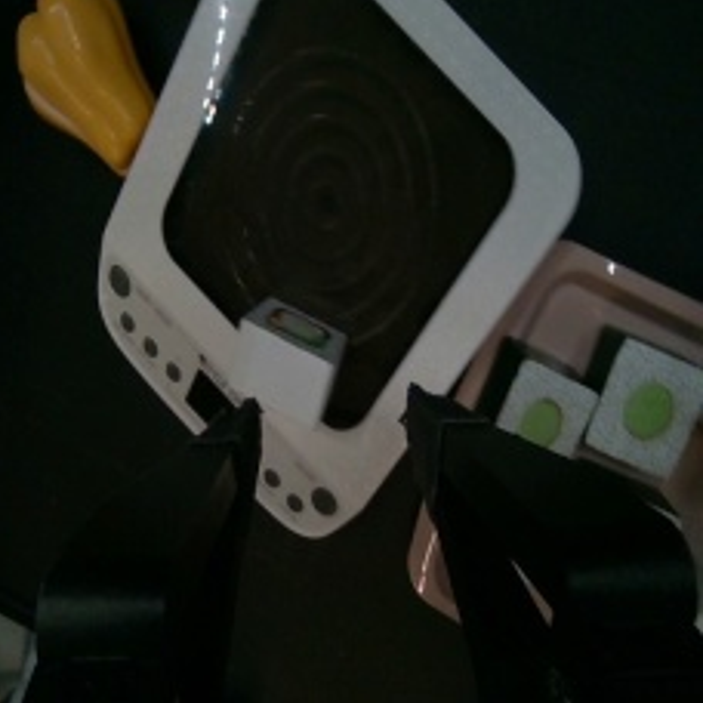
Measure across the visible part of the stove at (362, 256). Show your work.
Actual size: about 17.6 cm
Opposite edges: (156, 110), (480, 340)
Size in the image = sqrt((480 - 156)^2 + (340 - 110)^2) = 397 px
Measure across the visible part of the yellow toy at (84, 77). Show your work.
Actual size: about 5.4 cm
Opposite edges: (30, 97), (137, 58)
Size in the image = sqrt((137 - 30)^2 + (97 - 58)^2) = 114 px
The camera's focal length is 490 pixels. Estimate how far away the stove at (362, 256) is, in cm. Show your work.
Depth = focal length * actual size / size in the image = 490 * 17.6 / 397 = 21.7 cm
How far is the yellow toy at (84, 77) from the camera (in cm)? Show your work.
Depth = focal length * actual size / size in the image = 490 * 5.4 / 114 = 23.2 cm
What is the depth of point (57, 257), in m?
0.289
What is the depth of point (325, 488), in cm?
25.4
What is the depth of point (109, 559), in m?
0.074
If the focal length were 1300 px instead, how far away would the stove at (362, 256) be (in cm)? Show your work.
Depth = focal length * actual size / size in the image = 1300 * 17.6 / 397 = 57.6 cm
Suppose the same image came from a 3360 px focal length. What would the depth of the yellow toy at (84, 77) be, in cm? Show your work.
Depth = focal length * actual size / size in the image = 3360 * 5.4 / 114 = 159.2 cm
